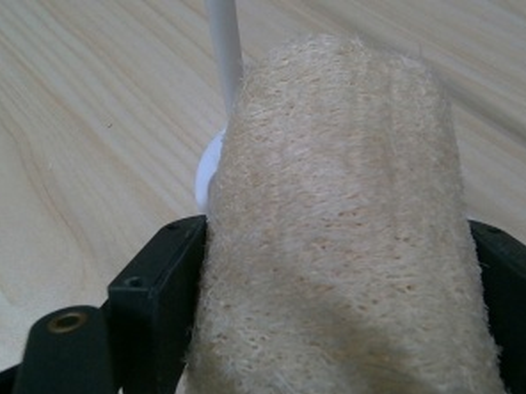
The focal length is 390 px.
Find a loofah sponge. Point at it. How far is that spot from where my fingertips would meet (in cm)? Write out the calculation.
Where the fingertips would meet: at (319, 235), depth ~ 11.2 cm
Loofah sponge: at (343, 338), depth ~ 5.3 cm
Ahead = object depth - fingertip depth = 5.3 - 11.2 = -5.9 cm
Right of the fingertips ~ -0.1 cm
Down from the fingertips ~ 1.1 cm
Distance = sqrt(ahead**2 + right**2 + down**2) = sqrt((-5.9)**2 + (-0.1)**2 + 1.1**2) = 6.0 cm
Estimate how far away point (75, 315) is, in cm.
6.5
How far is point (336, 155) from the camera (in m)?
0.063
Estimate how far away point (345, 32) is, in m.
0.191
